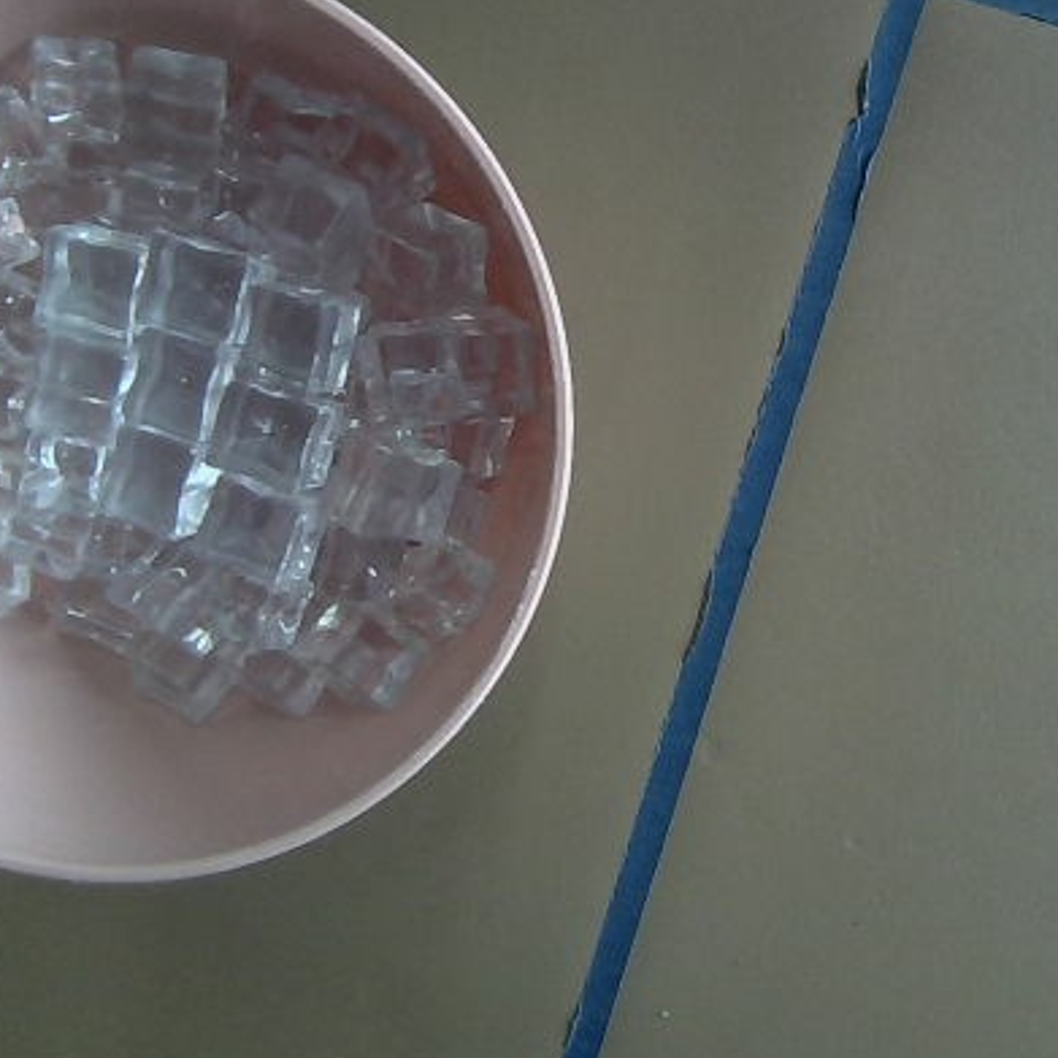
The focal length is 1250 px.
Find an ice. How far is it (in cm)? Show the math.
Position in the image: (79, 87)
Endpoints: (77, 39), (77, 139)
Apparent span = 139 - 39 = 100 px
Real span ≈ 2.3 cm
Depth = focal length * real span / apparent span = 1250 * 2.3 / 100 = 28.8 cm
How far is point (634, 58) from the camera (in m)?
0.35
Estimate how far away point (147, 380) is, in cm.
30.3
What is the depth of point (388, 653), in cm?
30.9
